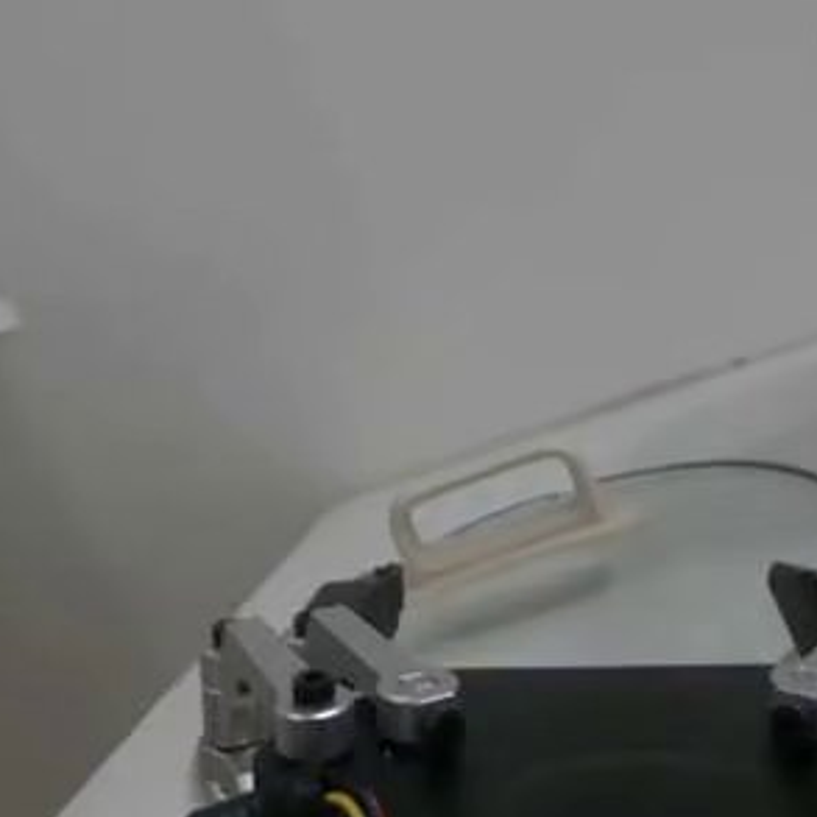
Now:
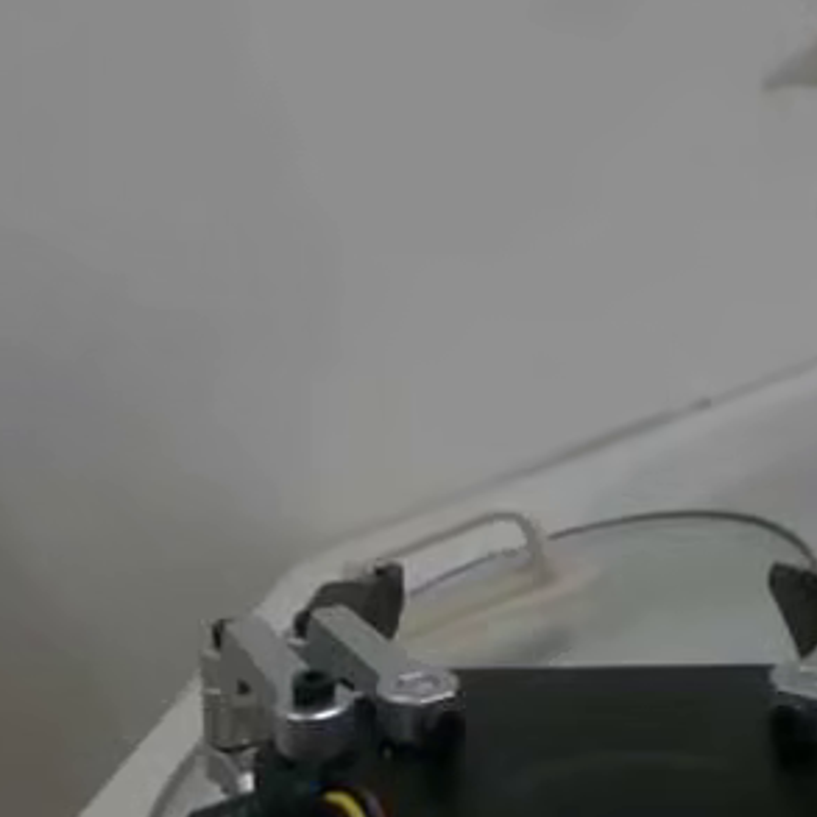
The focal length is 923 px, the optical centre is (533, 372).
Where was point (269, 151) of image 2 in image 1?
[317, 99]
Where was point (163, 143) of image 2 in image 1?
[213, 89]
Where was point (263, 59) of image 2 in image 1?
[313, 7]
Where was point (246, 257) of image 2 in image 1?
[293, 205]
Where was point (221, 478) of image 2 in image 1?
[265, 421]
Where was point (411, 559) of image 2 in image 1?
[454, 496]
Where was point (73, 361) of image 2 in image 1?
[124, 303]
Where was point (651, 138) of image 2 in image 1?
[698, 92]
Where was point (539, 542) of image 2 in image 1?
[587, 483]
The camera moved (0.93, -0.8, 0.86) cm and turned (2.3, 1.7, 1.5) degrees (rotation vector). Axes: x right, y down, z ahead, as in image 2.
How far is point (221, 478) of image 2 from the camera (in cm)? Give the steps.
Same point in image 1: (265, 421)
Lens distortion: small
Without the rotation = (265, 421) rotated by (-2.3, -1.7, -1.5) degrees = (236, 466)
Shift in x = 236 - 221 = 15 px
Pixels from centre = 236 - 533 = -297 px
Depth = (focal length × move right - pixels from centre × move ahead) / shift = (923 × 0.93 - (-297) × 0.86) / 15 = (858.39 - (-255.42)) / 15 = 1113.81 / 15 = 74.3 cm
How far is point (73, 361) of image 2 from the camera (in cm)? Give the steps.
Same point in image 1: (124, 303)
Lens distortion: small
Without the rotation = (124, 303) rotated by (-2.3, -1.7, -1.5) degrees = (90, 351)
Shift in x = 90 - 73 = 17 px
Pixels from centre = 90 - 533 = -443 px
Depth = (focal length × move right - pixels from centre × move ahead) / shift = (923 × 0.93 - (-443) × 0.86) / 17 = (858.39 - (-380.98)) / 17 = 1239.37 / 17 = 72.9 cm
